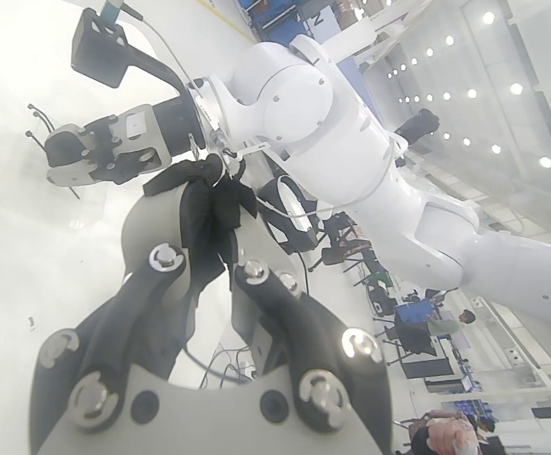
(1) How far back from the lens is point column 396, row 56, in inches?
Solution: 244.2 inches
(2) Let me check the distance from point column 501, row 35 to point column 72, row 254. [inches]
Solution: 272.3 inches
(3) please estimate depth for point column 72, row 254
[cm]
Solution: 29.6 centimetres
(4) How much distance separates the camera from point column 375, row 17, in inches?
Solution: 226.4 inches
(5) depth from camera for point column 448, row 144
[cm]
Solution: 680.8 centimetres
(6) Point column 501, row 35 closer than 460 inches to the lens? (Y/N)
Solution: Y
